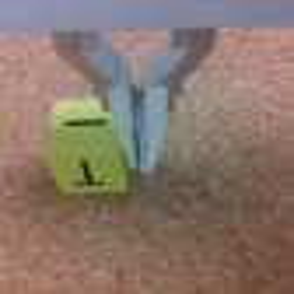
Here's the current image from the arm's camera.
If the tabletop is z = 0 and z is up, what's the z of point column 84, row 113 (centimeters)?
It's 3.0 cm up.
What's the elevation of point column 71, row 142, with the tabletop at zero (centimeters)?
Its height is 2.7 cm.
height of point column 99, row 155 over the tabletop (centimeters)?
Its height is 2.3 cm.
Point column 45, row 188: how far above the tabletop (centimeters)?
It's 0.0 cm up.
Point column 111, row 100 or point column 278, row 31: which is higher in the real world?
It's point column 111, row 100.
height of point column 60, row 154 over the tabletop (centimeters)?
It's 2.4 cm up.
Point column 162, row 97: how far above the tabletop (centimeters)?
Its height is 5.9 cm.
